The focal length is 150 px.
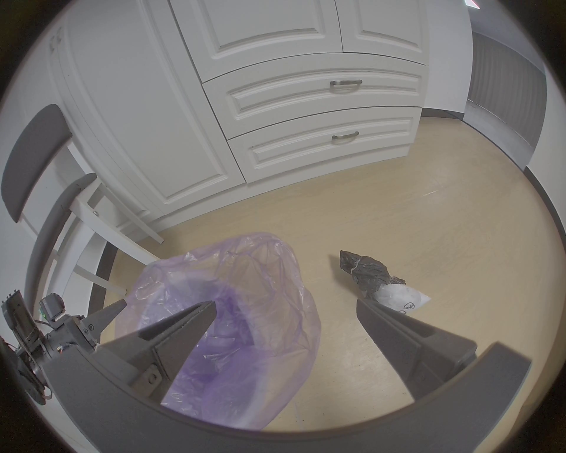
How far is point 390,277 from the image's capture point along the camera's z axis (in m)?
0.273

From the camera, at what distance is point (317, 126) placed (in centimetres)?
43.8

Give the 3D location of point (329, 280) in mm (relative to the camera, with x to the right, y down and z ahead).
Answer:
(124, 140, 384)

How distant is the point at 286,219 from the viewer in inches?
20.91

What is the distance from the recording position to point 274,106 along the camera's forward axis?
367mm

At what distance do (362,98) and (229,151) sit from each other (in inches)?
18.60

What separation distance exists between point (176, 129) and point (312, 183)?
0.519m

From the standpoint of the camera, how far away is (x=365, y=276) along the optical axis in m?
0.267

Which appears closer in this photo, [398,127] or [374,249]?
[374,249]

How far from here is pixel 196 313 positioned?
6.4 cm

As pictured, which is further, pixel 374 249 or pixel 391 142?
pixel 391 142

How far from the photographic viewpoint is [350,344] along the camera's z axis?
0.283 m

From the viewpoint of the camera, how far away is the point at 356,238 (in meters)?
0.434

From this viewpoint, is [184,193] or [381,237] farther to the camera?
[184,193]

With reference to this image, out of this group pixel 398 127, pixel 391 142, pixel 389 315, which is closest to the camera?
pixel 389 315

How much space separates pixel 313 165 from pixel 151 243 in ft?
2.798

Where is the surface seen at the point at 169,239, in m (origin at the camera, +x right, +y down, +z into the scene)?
(-0.532, 0.057, 0.611)

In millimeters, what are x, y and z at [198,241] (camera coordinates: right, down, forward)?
(-335, 58, 560)

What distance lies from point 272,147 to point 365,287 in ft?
1.569

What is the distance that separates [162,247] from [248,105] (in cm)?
67.7

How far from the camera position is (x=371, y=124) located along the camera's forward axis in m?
0.451

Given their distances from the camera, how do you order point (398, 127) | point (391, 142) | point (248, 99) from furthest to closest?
1. point (391, 142)
2. point (398, 127)
3. point (248, 99)

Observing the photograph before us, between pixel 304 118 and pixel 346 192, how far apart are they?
300mm
